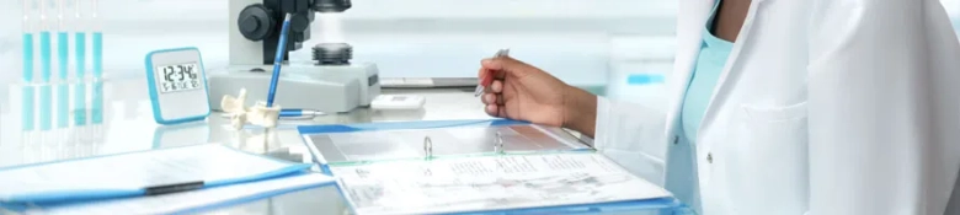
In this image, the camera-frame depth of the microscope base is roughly 1.83 m.
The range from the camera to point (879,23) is 1.34 m.
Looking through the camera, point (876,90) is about 1.34 m away.
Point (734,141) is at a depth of 1.51 m.
